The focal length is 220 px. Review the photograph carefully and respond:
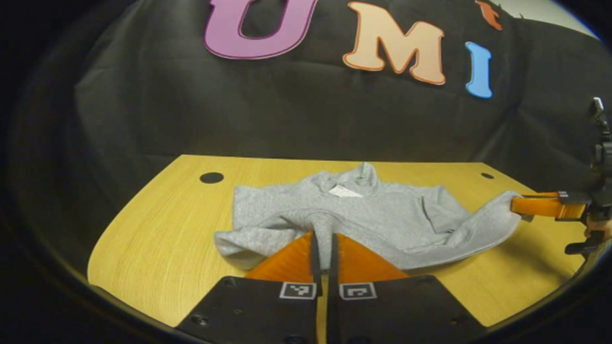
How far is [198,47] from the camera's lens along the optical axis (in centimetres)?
36.5

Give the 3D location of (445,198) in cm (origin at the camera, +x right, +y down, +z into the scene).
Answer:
(29.4, 7.0, 38.2)

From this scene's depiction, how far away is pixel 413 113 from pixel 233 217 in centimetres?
55.1

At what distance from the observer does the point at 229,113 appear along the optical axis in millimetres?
470

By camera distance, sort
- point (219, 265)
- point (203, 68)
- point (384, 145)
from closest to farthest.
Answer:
point (219, 265) → point (203, 68) → point (384, 145)

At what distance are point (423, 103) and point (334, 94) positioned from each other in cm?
27.7

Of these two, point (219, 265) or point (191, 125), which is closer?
point (219, 265)

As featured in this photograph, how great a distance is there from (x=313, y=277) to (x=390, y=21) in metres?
0.610

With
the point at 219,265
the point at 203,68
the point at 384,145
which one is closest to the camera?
the point at 219,265

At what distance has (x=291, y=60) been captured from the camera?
41.9 cm

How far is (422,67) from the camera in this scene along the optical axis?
46.3 centimetres

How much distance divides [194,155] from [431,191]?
594 mm

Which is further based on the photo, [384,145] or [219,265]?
[384,145]

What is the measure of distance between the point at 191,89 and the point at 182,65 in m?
0.076

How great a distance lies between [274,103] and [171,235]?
38.4 centimetres

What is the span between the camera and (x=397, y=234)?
0.298m

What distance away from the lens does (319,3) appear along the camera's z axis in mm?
345

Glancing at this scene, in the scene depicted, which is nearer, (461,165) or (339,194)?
(339,194)

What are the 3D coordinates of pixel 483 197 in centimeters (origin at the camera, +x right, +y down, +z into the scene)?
(47.6, 9.1, 42.8)

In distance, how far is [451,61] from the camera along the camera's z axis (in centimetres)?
46.1

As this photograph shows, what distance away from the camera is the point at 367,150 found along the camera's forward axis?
582 mm

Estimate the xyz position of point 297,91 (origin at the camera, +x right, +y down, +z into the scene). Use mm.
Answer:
(-24, -212, 466)

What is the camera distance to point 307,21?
36.8 cm
